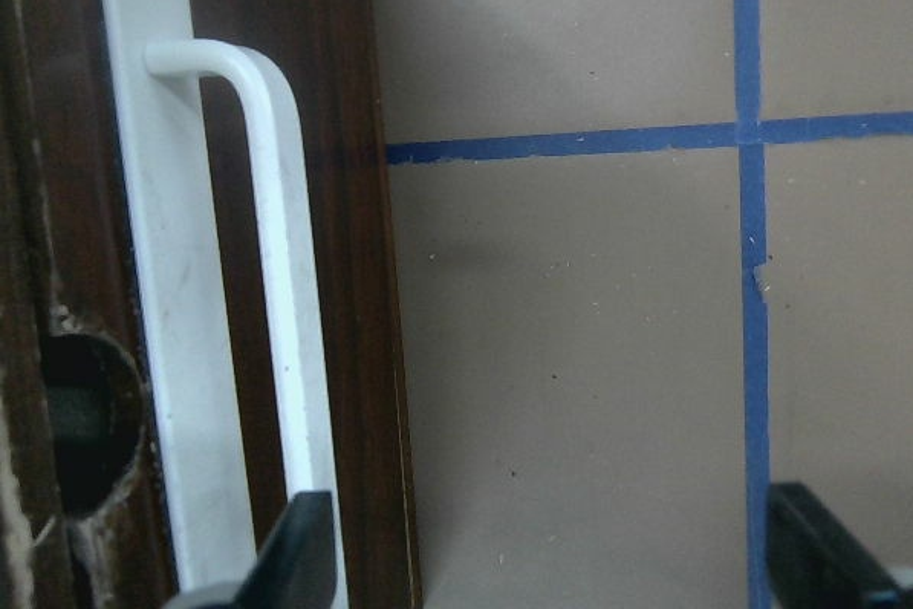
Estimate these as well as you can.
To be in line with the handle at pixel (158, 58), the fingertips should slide 9 centimetres left.
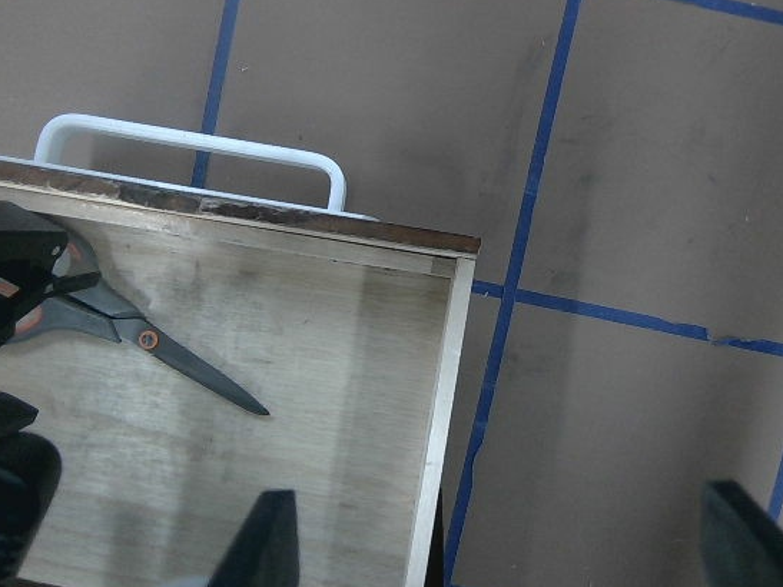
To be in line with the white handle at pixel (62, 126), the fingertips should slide 22 centimetres left.
